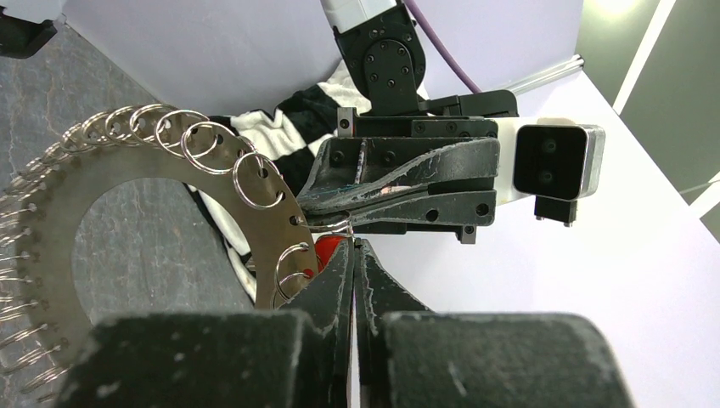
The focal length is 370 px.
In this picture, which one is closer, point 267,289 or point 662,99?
point 267,289

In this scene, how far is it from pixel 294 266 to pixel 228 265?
667 millimetres

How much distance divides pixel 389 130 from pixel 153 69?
724 millimetres

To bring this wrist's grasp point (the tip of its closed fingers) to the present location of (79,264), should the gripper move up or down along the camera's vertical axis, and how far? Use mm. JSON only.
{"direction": "down", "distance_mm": 58}

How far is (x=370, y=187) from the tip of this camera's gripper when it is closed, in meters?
0.030

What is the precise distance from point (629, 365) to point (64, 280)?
0.909 meters

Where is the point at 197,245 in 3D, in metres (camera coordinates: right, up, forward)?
(-0.302, -0.075, 0.688)

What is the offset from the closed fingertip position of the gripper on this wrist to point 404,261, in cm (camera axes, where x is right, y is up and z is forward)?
(11.7, -12.3, 76.4)

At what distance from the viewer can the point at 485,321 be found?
34 mm

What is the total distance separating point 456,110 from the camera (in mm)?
282

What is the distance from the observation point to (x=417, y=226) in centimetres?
23.3

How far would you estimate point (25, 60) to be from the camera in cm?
48.9

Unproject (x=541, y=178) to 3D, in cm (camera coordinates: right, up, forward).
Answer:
(10.7, 1.5, 21.4)

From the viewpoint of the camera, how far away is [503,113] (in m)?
0.287

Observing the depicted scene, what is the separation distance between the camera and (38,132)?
46.8 cm

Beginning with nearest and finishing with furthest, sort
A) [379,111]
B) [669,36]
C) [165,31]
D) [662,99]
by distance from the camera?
[379,111] → [165,31] → [669,36] → [662,99]

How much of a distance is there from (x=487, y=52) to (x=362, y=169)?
851mm

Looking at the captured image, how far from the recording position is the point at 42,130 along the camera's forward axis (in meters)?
0.476

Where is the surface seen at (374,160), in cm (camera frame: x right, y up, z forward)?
(0.9, 2.6, 21.2)

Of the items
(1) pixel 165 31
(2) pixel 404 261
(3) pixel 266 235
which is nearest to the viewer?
(3) pixel 266 235

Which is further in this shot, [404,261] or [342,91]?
[404,261]

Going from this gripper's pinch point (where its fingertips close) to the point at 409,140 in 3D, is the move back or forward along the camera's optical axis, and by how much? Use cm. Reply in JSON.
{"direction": "forward", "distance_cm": 6.0}

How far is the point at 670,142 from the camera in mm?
1798

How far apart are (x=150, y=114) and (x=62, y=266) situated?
8.5cm

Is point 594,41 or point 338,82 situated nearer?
point 338,82

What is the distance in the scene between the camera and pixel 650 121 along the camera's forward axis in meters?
1.836

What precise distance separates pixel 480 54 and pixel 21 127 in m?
0.892
